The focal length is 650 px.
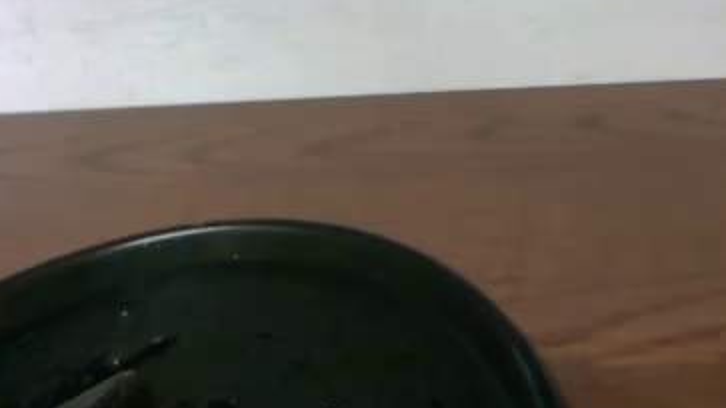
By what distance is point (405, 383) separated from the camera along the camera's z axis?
310 millimetres

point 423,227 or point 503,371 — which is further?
point 423,227

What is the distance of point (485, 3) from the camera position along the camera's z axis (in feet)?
1.798

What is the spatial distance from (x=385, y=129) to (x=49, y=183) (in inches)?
10.33

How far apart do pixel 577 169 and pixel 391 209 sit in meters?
0.142

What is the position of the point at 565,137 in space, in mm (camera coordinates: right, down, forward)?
(164, -54, 506)

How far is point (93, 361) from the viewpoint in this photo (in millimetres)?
354

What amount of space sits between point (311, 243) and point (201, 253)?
6.8 centimetres

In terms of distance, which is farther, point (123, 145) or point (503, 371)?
point (123, 145)

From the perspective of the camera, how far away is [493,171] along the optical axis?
474mm

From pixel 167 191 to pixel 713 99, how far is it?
0.460 metres

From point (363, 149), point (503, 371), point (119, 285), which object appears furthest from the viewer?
point (363, 149)

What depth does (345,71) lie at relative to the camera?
1.972 feet

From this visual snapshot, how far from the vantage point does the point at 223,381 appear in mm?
329

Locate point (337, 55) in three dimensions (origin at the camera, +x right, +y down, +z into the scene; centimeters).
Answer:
(-2.1, -13.5, 59.3)

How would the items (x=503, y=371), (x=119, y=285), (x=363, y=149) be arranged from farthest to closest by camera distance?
1. (x=363, y=149)
2. (x=119, y=285)
3. (x=503, y=371)

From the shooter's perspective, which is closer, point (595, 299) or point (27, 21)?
point (595, 299)

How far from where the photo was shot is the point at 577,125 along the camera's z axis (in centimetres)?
52.1

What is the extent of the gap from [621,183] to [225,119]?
0.351 m

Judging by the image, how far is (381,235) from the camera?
42.3cm

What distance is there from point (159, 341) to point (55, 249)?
140 millimetres

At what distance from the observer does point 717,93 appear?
1.784 feet

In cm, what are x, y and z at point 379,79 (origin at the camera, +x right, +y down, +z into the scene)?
(1.7, -11.6, 60.0)
